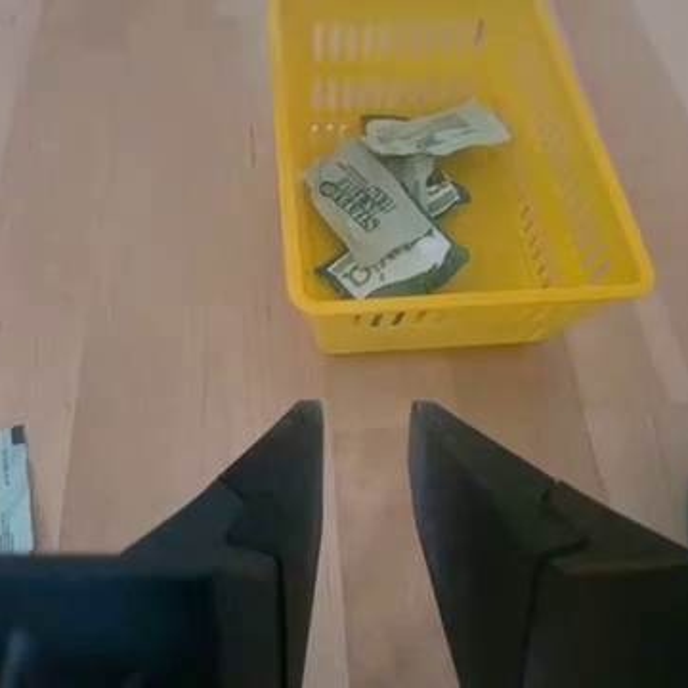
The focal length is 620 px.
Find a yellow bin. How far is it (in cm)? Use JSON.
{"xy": [369, 56], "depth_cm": 27.0}
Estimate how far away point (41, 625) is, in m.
0.035
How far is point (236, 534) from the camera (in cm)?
6.1
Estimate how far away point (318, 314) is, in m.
0.183
